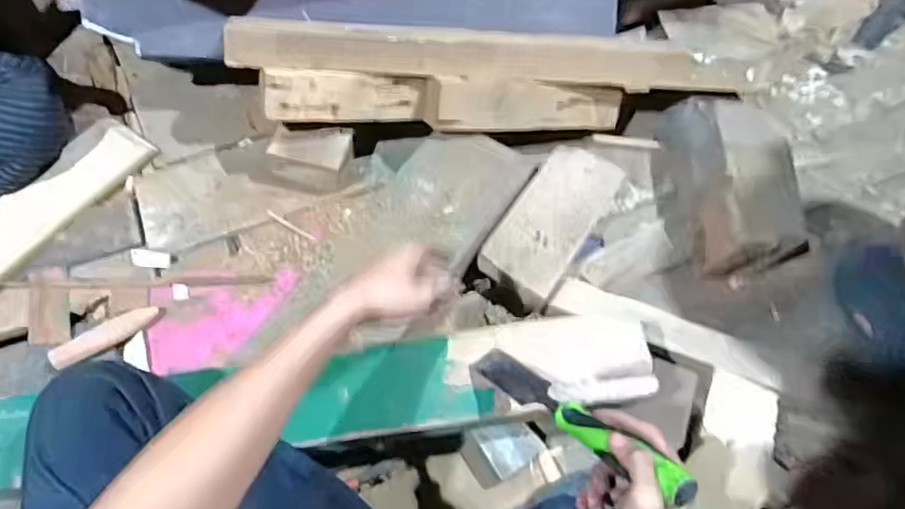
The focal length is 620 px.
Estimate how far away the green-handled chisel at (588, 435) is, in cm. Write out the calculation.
Edges: (482, 357), (693, 499)
Real size ≈ 23.3 cm
Size in pixels = √((693 - 482)² + (499 - 357)²) = 254 px
Distance from the camera = focal length × real size / size in pixels = 620 × 23.3 / 254 = 56.9 cm
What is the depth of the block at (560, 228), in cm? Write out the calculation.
Edges: (596, 154), (511, 286)
Real size ≈ 22.1 cm
Size in pixels = √((596 - 511)² + (286 - 154)²) = 157 px
Distance from the camera = focal length × real size / size in pixels = 620 × 22.1 / 157 = 87.3 cm
